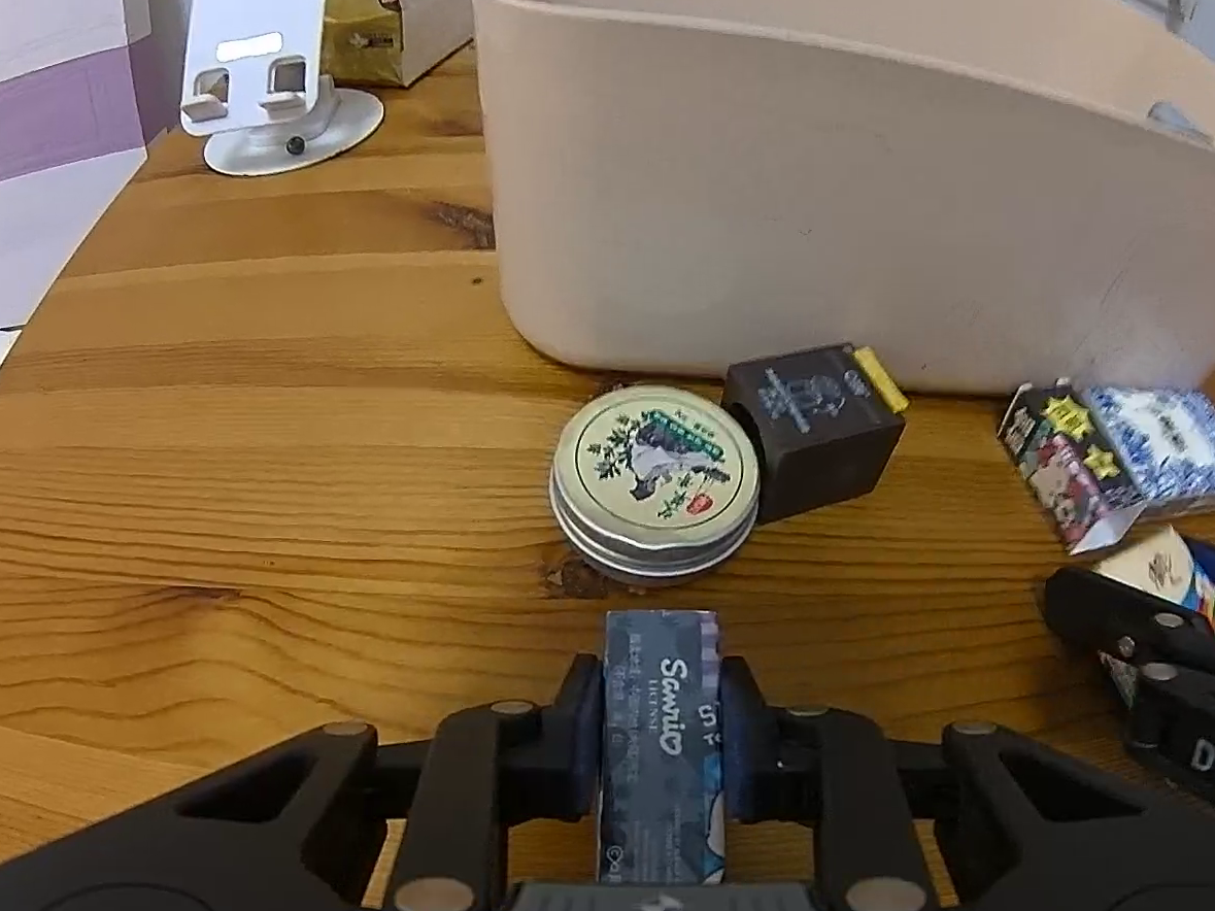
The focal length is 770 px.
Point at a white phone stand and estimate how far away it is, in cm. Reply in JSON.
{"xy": [257, 94], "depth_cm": 26.3}
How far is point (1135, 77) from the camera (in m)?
0.281
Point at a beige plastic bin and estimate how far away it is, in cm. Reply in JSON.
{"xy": [761, 131], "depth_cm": 15.5}
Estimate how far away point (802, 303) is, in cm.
20.2
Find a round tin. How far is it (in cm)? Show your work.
Pixel: (651, 466)
Edge pixels: (549, 485), (757, 485)
Size in pixels = 757 - 549 = 208 px
Actual size ≈ 5.1 cm
Distance from the camera = focal length · actual size / size in pixels = 770 · 5.1 / 208 = 18.9 cm
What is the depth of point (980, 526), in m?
0.218
